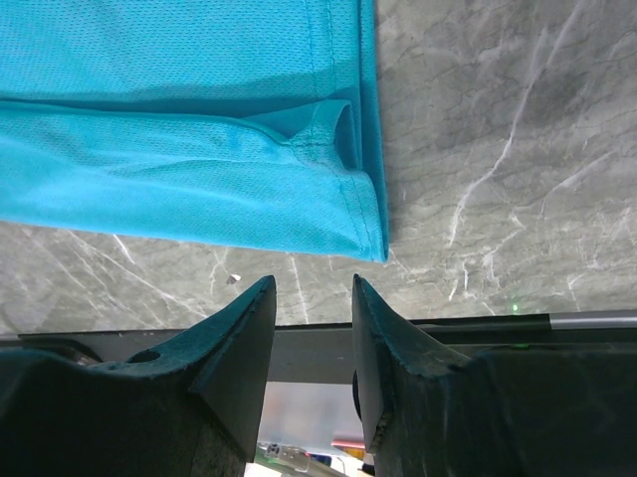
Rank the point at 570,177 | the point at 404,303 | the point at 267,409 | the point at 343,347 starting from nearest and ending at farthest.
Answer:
1. the point at 570,177
2. the point at 404,303
3. the point at 343,347
4. the point at 267,409

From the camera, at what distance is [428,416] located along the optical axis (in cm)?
5.1

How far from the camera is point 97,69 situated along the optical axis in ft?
0.519

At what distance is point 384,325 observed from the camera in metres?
0.095

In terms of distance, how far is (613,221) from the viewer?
0.560 ft

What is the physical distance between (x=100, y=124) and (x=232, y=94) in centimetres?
6.2

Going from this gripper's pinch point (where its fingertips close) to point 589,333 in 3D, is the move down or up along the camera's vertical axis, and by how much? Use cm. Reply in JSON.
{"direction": "down", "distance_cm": 4.2}

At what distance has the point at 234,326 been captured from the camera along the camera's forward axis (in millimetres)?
95

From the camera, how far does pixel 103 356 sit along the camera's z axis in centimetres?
51.2

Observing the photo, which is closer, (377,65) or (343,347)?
(377,65)

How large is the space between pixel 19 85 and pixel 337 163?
0.484ft

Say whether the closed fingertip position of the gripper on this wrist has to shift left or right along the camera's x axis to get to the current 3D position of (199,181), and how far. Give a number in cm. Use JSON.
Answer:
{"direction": "left", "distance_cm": 5.7}

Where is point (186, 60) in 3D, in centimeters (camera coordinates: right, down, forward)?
(-5.3, -6.7, 14.8)

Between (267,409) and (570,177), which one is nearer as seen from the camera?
(570,177)

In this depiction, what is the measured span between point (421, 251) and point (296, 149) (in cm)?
10.3

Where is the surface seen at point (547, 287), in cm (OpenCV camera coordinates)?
(12.4, 2.9, 21.8)

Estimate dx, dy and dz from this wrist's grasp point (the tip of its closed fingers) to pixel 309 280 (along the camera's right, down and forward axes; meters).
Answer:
(-0.006, 0.011, 0.113)

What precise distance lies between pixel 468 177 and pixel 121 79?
0.151m

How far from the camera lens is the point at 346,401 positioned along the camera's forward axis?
46.4 cm

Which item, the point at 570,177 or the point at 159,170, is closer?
the point at 570,177

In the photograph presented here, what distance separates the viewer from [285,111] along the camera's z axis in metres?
0.153

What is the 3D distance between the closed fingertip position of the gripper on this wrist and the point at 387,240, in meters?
0.064

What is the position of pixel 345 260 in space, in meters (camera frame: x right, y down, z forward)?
(0.012, 0.015, 0.235)

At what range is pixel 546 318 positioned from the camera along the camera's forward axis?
243 millimetres

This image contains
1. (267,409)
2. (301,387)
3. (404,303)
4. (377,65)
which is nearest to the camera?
(377,65)

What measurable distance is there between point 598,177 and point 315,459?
3.088 ft

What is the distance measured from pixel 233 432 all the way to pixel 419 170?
12.6 centimetres
